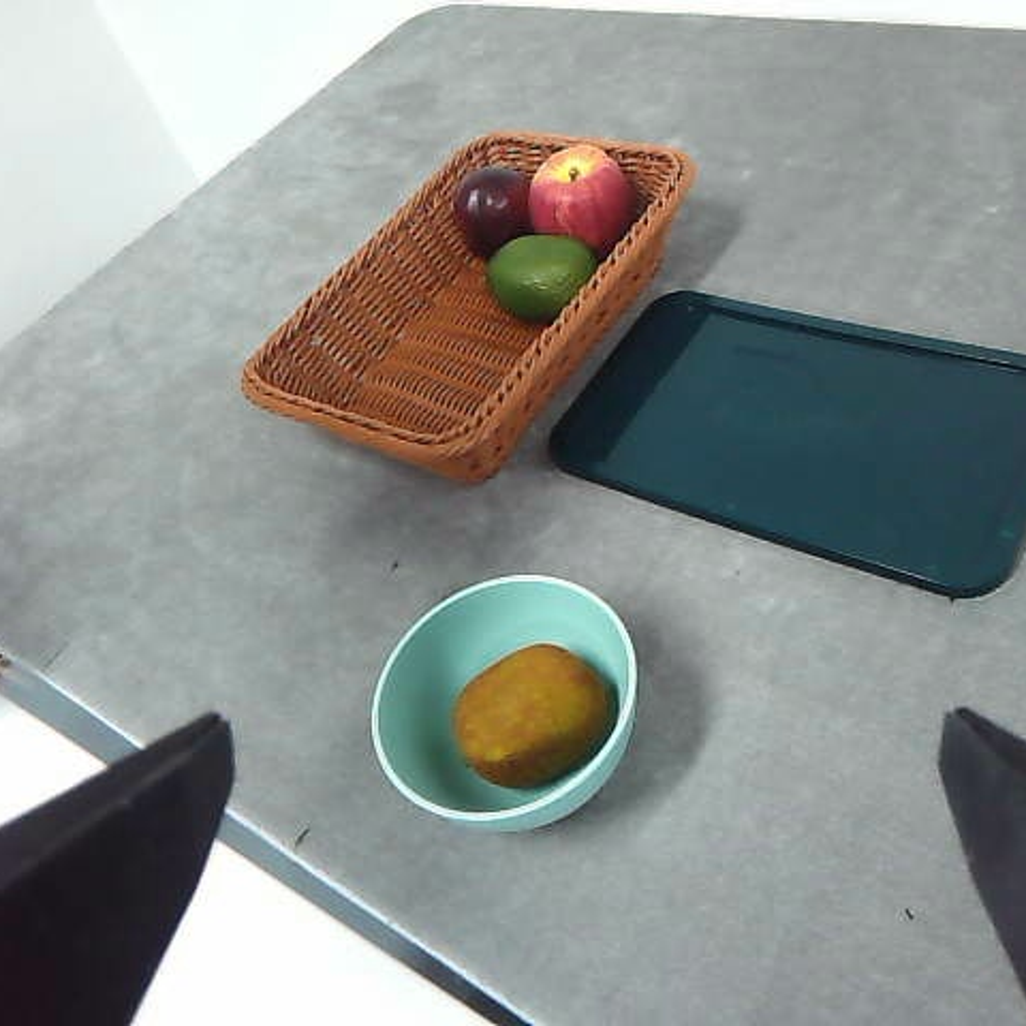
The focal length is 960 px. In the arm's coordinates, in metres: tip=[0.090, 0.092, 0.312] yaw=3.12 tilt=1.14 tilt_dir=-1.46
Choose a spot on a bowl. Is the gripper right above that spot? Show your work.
Bowl: at (411, 738)
Where the gripper would land: below the image
Error right in the image ≈ -0.153 m
Error up in the image ≈ 0.161 m
Image right, in the arm's axes = (cos(yaw), sin(yaw)) = (cos(3.12), sin(3.12)) = (-1.000, 0.022)
Image up, in the arm's axes = (-sin(yaw), cos(yaw)) = (-0.022, -1.000)
Move = error right × image right + error up × image up = -0.153 × (-1.000, 0.022) + 0.161 × (-0.022, -1.000) = (0.149, -0.164) m
Goal = tip + move = (0.090, 0.092) + (0.149, -0.164) = (0.239, -0.072) m
Length of the move = √(0.149² + (-0.164)²) = 0.222 m
Lined up (within 0.02 m)? 0.222 ≥ 0.02, so no
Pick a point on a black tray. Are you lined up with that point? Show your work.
Black tray: at (821, 439)
Where the gripper would land: below the image
Error right in the image ≈ 0.057 m
Error up in the image ≈ 0.333 m
Image right, in the arm's axes = (cos(yaw), sin(yaw)) = (cos(3.12), sin(3.12)) = (-1.000, 0.022)
Image up, in the arm's axes = (-sin(yaw), cos(yaw)) = (-0.022, -1.000)
Move = error right × image right + error up × image up = 0.057 × (-1.000, 0.022) + 0.333 × (-0.022, -1.000) = (-0.064, -0.332) m
Goal = tip + move = (0.090, 0.092) + (-0.064, -0.332) = (0.026, -0.240) m
Length of the move = √((-0.064)² + (-0.332)²) = 0.338 m
Lined up (within 0.02 m)? 0.338 ≥ 0.02, so no
